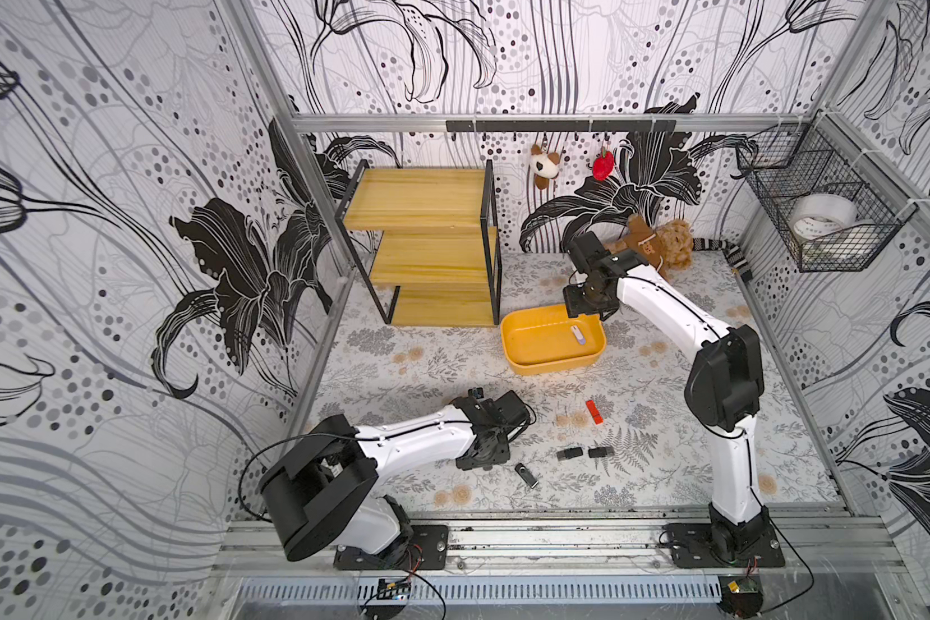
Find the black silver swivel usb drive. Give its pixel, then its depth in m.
(529, 479), 0.828 m
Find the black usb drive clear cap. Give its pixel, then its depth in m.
(561, 455), 0.861 m
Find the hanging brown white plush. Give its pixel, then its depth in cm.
(544, 166), 96.3 cm
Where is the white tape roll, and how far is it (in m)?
(815, 214), 0.753 m
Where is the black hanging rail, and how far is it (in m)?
(658, 127), 0.928 m
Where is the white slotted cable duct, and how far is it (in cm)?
(538, 589), 71.6 cm
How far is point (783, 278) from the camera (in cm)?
108.1
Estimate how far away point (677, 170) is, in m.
1.077
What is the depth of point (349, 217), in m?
0.844
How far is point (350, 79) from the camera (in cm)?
87.5
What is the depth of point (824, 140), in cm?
87.4
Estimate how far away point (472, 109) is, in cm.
93.8
